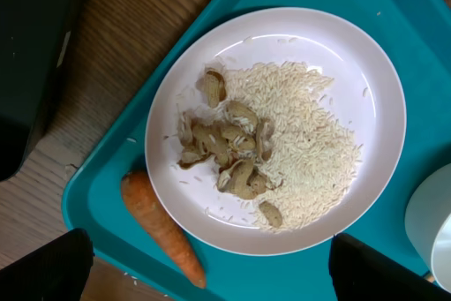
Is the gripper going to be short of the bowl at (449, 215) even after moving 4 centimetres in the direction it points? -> yes
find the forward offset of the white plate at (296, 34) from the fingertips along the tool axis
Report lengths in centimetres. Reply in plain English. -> Measured along the approach axis, the fingertips are short of the white plate at (296, 34) by 13.3 centimetres.
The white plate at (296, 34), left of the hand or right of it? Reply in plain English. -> The white plate at (296, 34) lies to the gripper's right.
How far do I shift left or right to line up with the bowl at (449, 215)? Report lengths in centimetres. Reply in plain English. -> With respect to the gripper tips, the lateral displacement of the bowl at (449, 215) is 16.9 centimetres to the right.
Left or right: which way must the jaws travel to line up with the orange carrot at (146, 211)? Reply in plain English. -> In this image, the orange carrot at (146, 211) sits on the gripper's left.
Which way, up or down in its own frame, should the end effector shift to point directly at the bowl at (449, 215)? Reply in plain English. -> In the gripper's frame, pointing straight at the bowl at (449, 215) requires the gripper to move down.
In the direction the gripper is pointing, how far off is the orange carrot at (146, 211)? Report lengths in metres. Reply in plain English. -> The axial distance from the jaws to the orange carrot at (146, 211) is 0.091 metres.
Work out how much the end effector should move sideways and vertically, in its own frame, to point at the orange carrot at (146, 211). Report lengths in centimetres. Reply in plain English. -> The sideways and vertical offset from the gripper's axis to the orange carrot at (146, 211) is 4.6 centimetres to the left and 6.1 centimetres down.
